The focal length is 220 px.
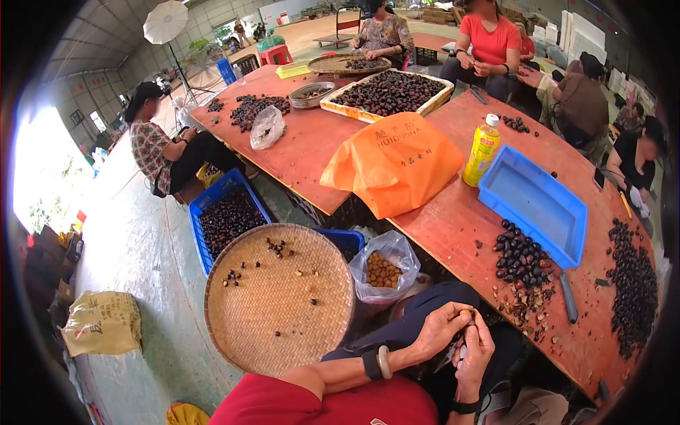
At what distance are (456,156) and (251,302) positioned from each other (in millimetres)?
828

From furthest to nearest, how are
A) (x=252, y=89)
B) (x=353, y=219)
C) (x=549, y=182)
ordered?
(x=252, y=89) → (x=353, y=219) → (x=549, y=182)

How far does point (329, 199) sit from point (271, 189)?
69.5cm

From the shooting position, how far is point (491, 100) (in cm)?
76.6

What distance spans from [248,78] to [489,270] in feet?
6.614

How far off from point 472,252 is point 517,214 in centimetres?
15.7

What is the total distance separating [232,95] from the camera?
1260 mm

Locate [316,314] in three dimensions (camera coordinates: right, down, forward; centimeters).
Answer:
(-9.7, 34.2, 64.7)

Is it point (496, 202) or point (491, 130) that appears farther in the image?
point (496, 202)

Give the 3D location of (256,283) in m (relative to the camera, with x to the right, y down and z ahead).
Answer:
(-0.333, 0.277, 0.732)

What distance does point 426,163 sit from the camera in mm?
523

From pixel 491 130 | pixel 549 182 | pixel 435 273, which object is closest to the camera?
pixel 491 130

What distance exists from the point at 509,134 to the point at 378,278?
0.720m

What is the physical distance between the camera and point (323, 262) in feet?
2.475

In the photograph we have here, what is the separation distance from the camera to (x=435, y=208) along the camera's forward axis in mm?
510

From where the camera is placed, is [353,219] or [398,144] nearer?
[398,144]

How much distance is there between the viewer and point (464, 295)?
1.145 ft

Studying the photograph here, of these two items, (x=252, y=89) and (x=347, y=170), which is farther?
(x=252, y=89)

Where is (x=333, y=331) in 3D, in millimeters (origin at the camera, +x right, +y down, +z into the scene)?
(-38, 380, 600)

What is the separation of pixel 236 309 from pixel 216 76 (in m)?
3.106

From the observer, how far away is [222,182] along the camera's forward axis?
46.20 inches

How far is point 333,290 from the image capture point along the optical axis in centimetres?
68.5

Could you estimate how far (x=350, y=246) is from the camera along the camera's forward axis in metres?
0.883
